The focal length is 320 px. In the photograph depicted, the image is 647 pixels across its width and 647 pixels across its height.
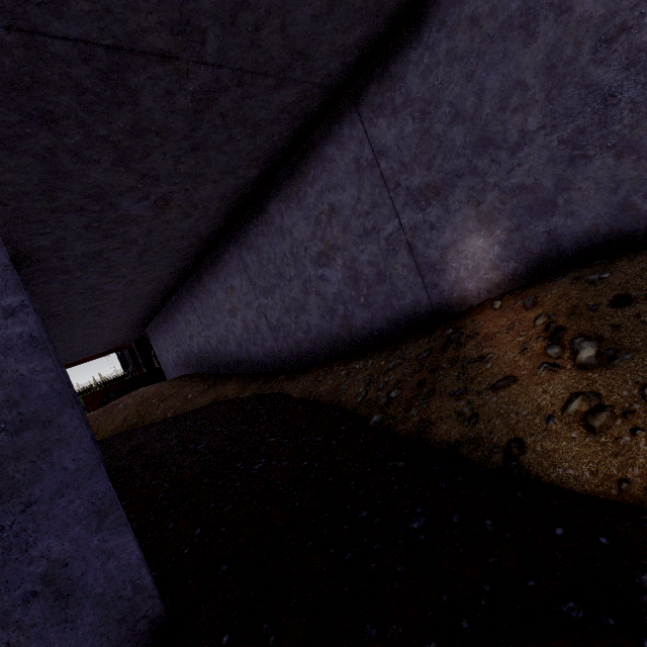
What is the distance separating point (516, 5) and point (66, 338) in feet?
45.4

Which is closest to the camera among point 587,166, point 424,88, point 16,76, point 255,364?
point 16,76

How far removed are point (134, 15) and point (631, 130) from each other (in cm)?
358

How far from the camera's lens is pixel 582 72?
2439mm

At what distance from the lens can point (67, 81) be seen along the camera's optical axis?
2.44 metres

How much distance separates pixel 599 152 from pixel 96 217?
5.61 metres

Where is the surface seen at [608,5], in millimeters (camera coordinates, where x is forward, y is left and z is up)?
(2248, -1978, 2209)

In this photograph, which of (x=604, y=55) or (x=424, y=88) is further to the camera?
(x=424, y=88)

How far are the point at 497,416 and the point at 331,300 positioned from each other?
3593mm

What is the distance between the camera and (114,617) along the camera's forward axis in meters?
1.51

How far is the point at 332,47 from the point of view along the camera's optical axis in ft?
10.3

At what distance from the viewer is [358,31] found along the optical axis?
307cm

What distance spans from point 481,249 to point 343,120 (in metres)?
2.37

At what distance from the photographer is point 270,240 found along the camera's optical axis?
238 inches

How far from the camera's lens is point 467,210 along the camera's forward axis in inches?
132

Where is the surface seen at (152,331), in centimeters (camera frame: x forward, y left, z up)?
(1546, 819, -36)

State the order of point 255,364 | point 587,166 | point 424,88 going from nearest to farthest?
point 587,166 < point 424,88 < point 255,364

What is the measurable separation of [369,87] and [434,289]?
2.44m

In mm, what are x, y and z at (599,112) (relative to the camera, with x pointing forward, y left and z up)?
(2443, -2088, 1592)

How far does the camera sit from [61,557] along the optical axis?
4.75 ft

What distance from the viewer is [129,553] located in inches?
62.6

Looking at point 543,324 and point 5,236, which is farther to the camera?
point 5,236

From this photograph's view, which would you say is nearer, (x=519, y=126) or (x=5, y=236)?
(x=519, y=126)
